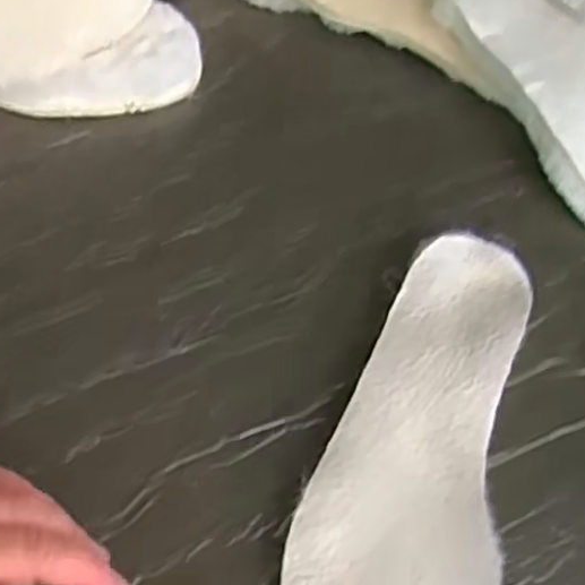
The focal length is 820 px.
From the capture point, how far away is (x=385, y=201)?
48.5 centimetres

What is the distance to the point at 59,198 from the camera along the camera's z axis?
482mm

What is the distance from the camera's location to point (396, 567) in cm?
36.1

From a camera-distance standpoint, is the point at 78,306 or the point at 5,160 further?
the point at 5,160

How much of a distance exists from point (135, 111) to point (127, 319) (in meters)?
0.142

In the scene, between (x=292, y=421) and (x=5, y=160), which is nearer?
(x=292, y=421)

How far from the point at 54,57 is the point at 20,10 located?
0.098 feet

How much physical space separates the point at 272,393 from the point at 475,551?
0.417 ft

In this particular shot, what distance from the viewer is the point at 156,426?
0.411 metres

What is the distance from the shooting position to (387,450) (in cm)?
38.8

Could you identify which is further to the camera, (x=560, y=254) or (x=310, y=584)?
(x=560, y=254)

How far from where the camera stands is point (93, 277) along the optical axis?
0.451m

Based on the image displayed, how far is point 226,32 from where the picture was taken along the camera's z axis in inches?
21.49

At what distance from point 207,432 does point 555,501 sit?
0.575ft

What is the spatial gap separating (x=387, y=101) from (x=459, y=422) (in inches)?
8.64

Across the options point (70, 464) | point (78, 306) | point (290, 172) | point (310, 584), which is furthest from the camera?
point (290, 172)

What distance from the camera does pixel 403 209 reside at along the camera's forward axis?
1.583ft

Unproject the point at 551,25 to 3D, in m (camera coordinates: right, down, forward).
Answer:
(0.148, -0.152, 0.486)

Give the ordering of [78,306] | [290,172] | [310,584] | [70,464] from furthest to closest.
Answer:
[290,172] > [78,306] > [70,464] > [310,584]

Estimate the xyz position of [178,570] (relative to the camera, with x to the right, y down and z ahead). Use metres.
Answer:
(-0.054, 0.131, 0.373)

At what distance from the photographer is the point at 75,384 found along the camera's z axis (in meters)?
0.418

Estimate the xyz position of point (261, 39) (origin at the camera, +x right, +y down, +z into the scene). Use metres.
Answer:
(-0.020, -0.162, 0.544)

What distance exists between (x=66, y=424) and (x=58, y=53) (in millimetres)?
225
